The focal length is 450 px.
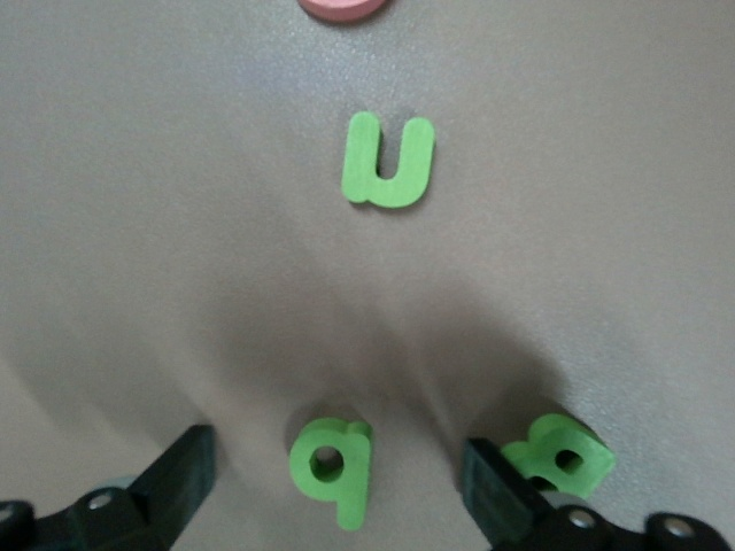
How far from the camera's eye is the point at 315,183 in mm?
130

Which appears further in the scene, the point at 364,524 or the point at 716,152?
the point at 364,524

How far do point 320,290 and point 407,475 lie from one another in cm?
6.5

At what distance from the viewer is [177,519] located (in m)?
0.123

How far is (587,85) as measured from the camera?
120mm

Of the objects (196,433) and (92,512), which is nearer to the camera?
(92,512)

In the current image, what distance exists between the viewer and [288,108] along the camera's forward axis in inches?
5.00

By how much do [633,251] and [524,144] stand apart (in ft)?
0.144

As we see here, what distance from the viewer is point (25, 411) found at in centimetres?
14.7

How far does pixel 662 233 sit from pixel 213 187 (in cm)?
13.0

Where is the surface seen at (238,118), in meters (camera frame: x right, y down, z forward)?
(-0.039, -0.047, 0.129)

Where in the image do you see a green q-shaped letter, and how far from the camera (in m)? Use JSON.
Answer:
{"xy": [333, 466], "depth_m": 0.142}

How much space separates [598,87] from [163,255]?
13.4 centimetres

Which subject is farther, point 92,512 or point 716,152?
point 716,152

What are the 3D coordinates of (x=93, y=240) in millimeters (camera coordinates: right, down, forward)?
(-86, -12, 137)

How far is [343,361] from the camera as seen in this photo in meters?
0.137

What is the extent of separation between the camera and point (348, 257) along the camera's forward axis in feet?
0.433

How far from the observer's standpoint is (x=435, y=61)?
122mm
